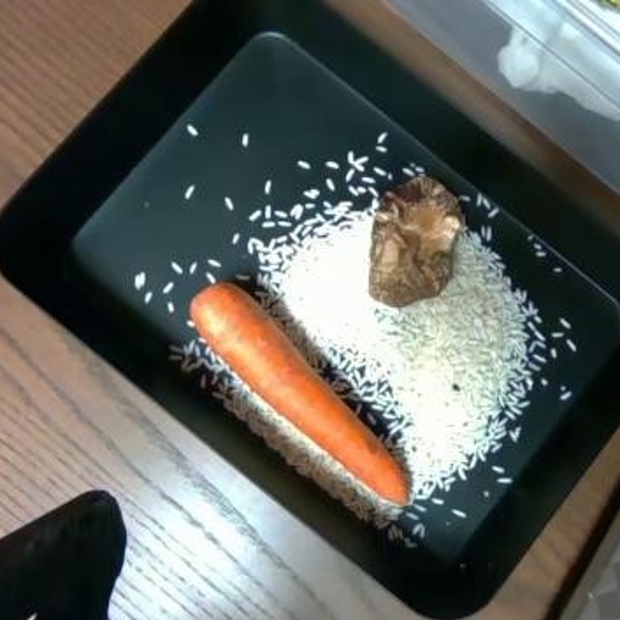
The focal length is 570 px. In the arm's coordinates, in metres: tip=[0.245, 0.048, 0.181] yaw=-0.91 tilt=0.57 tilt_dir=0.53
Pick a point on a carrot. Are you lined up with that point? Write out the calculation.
Carrot: pixel (239, 331)
Going straight down, the gripper lands at: (361, 428)
Offset right in the picture: about -0.055 m
Offset up in the picture: about 0.044 m
Picture right, in the arm's axes = (cos(yaw), sin(yaw)) = (cos(-0.91), sin(-0.91)) = (0.614, -0.790)
Picture up, in the arm's axes = (-sin(yaw), cos(yaw)) = (0.790, 0.614)
Move = offset right * picture right + offset up * picture up = -0.055 * (0.614, -0.790) + 0.044 * (0.790, 0.614) = (0.001, 0.070) m
Target = tip + move = (0.245, 0.048) + (0.001, 0.070) = (0.246, 0.118) m
Length of the move = sqrt(0.001^2 + 0.070^2) = 0.070 m
Lined up (within 0.02 m)? 0.070 >= 0.02, so no
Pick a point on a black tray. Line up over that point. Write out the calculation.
Black tray: pixel (259, 69)
Going straight down, the gripper lands at: (361, 428)
Offset right in the picture: about -0.055 m
Offset up in the picture: about 0.182 m
Picture right, in the arm's axes = (cos(yaw), sin(yaw)) = (cos(-0.91), sin(-0.91)) = (0.614, -0.790)
Picture up, in the arm's axes = (-sin(yaw), cos(yaw)) = (0.790, 0.614)
Move = offset right * picture right + offset up * picture up = -0.055 * (0.614, -0.790) + 0.182 * (0.790, 0.614) = (0.110, 0.155) m
Target = tip + move = (0.245, 0.048) + (0.110, 0.155) = (0.355, 0.203) m
Length of the move = sqrt(0.110^2 + 0.155^2) = 0.190 m
Lined up to begin with (within 0.02 m)? 0.190 >= 0.02, so no
